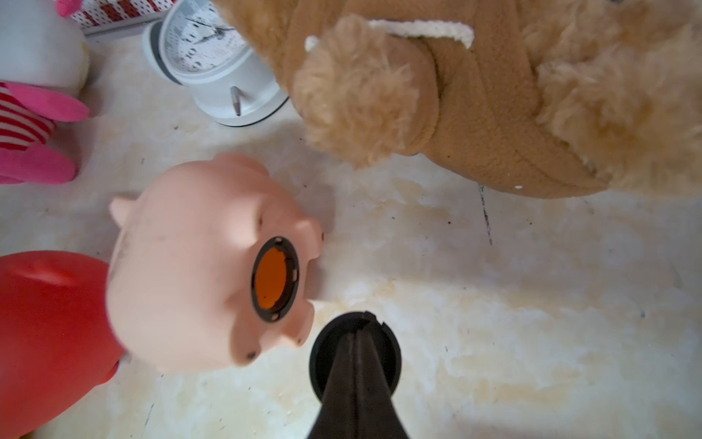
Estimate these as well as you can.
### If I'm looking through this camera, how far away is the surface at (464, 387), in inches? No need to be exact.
About 6 in.

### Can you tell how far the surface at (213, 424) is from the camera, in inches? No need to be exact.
About 7 in.

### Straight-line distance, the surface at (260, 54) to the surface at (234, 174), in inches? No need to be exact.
About 3 in.

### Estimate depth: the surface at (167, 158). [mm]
About 256 mm.

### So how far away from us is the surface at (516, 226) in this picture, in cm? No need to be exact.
About 17 cm.

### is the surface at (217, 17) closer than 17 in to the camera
Yes.

